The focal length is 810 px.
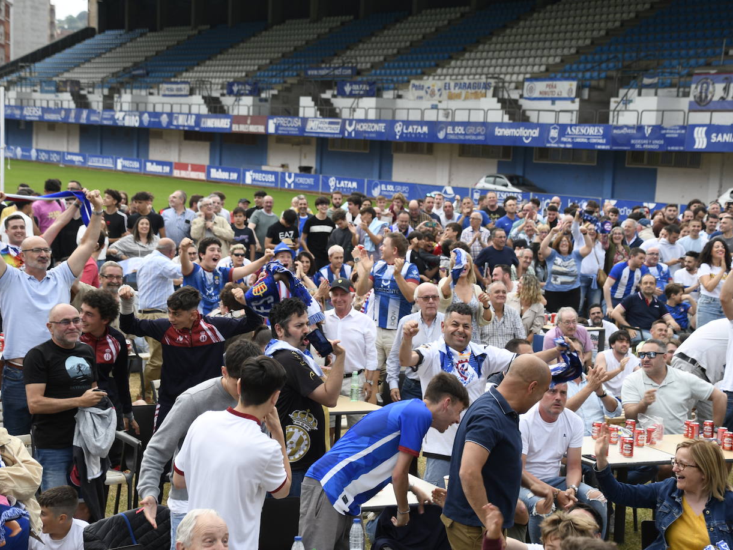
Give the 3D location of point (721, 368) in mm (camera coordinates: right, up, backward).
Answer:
(3582, -941, -8223)

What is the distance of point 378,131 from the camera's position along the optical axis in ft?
119

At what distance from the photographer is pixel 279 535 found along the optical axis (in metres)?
5.11

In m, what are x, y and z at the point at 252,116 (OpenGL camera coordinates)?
(-5.78, 8.04, -41.14)

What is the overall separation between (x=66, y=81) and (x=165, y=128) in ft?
36.0

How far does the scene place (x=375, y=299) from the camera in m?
8.90

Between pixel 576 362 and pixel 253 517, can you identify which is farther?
pixel 576 362

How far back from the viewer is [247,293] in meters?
6.27

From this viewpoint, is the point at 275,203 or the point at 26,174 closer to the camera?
the point at 275,203

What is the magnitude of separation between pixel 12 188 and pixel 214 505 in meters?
30.0

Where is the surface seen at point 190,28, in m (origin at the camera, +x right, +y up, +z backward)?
(-12.37, 17.27, -56.87)

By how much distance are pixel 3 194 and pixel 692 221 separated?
33.7ft

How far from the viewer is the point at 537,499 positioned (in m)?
5.49

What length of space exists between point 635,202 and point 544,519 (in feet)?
80.9

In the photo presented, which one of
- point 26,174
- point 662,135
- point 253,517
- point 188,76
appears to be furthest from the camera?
point 188,76

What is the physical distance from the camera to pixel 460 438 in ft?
14.6

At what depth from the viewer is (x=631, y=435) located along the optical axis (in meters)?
6.40

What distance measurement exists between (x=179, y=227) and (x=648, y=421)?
8.32 meters

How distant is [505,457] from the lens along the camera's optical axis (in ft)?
14.4

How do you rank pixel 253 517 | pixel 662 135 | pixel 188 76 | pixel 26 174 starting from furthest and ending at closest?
pixel 188 76 > pixel 26 174 > pixel 662 135 > pixel 253 517

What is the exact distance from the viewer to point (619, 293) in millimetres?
11614

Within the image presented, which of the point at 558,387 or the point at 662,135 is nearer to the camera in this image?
the point at 558,387

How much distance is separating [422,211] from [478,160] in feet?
71.9
